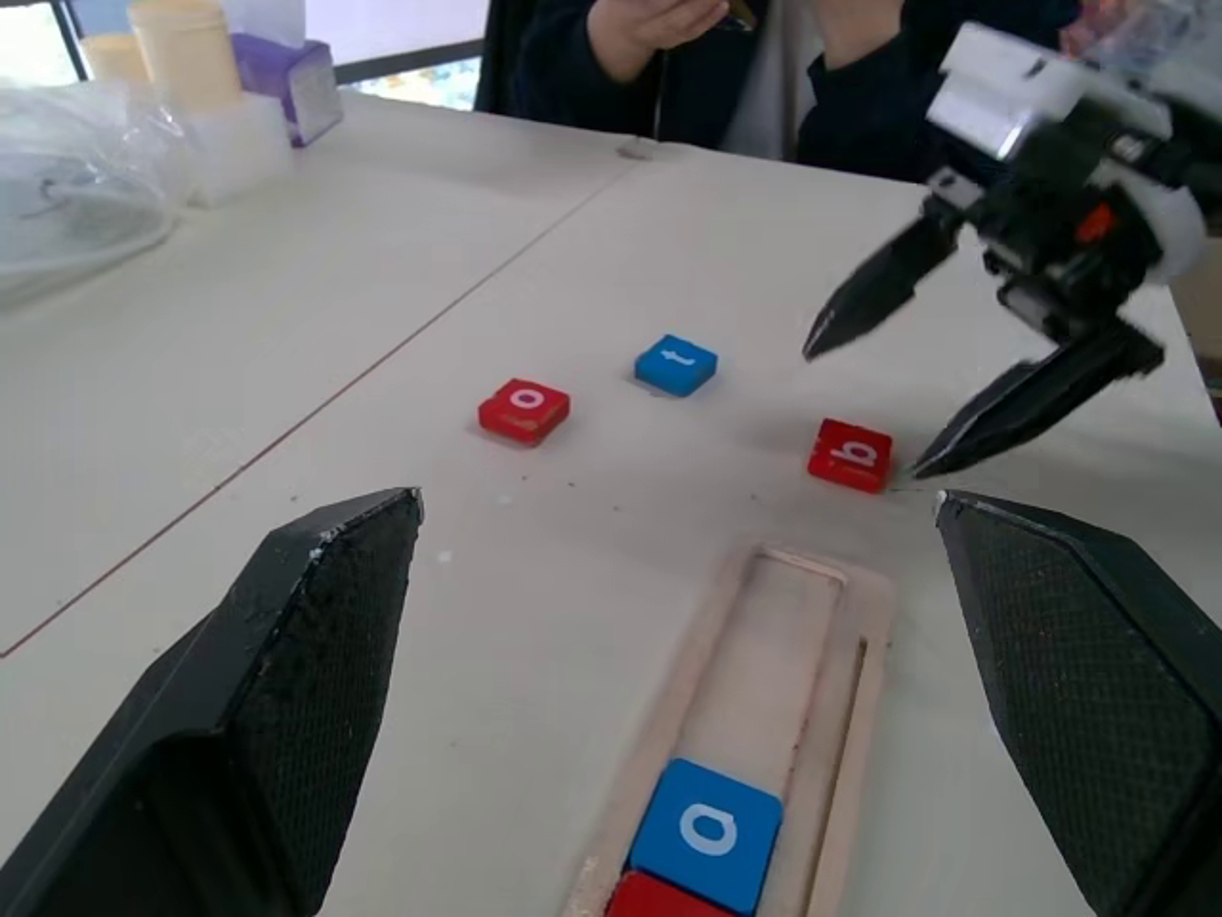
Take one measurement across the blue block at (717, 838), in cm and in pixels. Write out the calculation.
Actual span ≈ 3.0 cm
Edge pixels: (648, 810), (768, 860)
Apparent span = √((768 - 648)² + (860 - 810)²) = 130 px
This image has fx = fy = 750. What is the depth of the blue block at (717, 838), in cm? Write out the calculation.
Distance = focal length · actual span / apparent span = 750 · 3.0 / 130 = 17.3 cm
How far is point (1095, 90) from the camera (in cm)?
20.5
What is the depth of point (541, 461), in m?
0.30
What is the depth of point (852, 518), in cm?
28.2
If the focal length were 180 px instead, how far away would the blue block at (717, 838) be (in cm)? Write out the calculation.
Distance = focal length · actual span / apparent span = 180 · 3.0 / 130 = 4.2 cm
